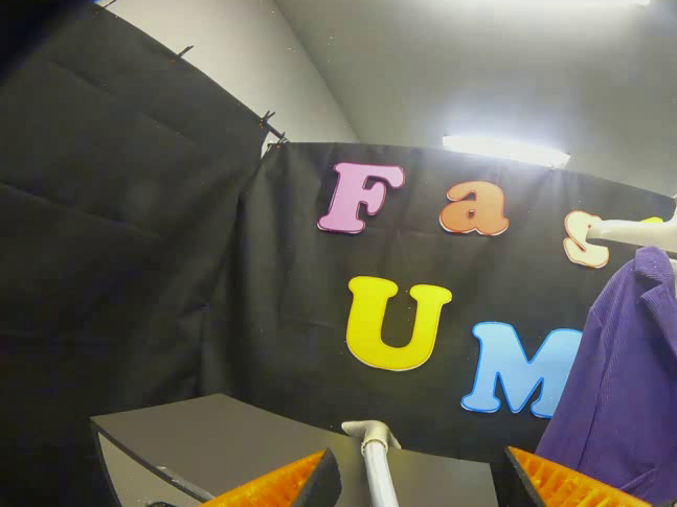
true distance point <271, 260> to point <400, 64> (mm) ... 2016
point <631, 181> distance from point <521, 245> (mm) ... 2786
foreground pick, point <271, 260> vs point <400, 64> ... point <271, 260>
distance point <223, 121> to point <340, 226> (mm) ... 622
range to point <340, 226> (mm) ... 1150
